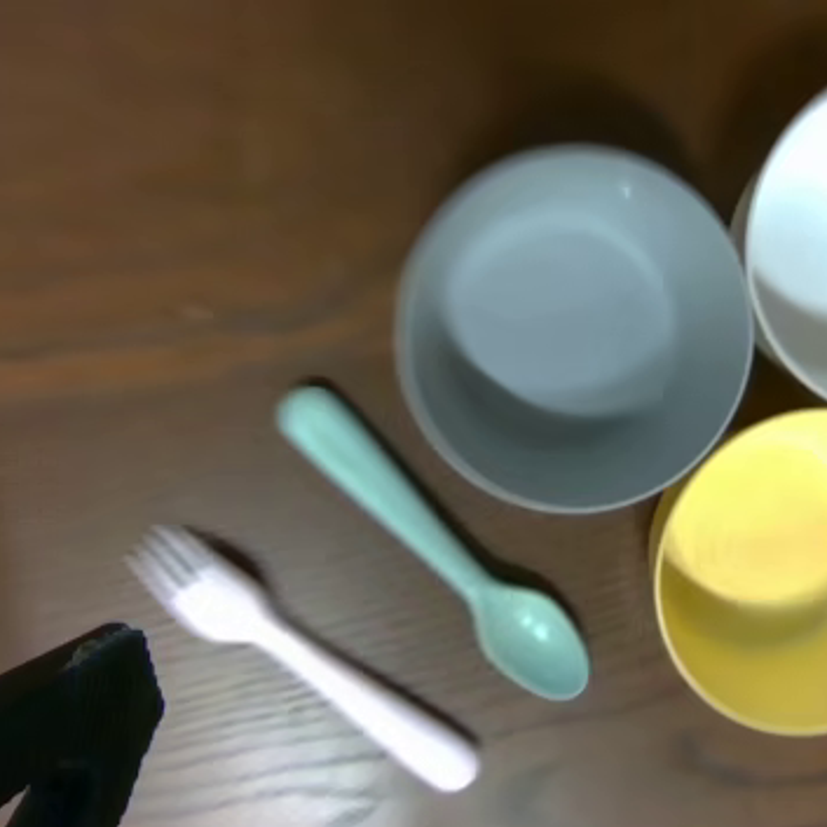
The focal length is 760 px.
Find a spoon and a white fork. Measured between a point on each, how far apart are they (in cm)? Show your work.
Spoon: at (525, 631), depth ≈ 29.5 cm
White fork: at (214, 598), depth ≈ 28.0 cm
Offset in the image plane ≈ 11.6 cm
Depth offset = 29.5 - 28.0 = 1.5 cm
Straight-line distance = √(offset in the image plane² + depth offset²) = √(11.6² + 1.5²) = 11.7 cm
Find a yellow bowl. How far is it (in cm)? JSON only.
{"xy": [807, 540], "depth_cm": 31.2}
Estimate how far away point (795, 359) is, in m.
0.296
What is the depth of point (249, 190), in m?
0.274
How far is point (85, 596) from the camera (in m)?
0.284
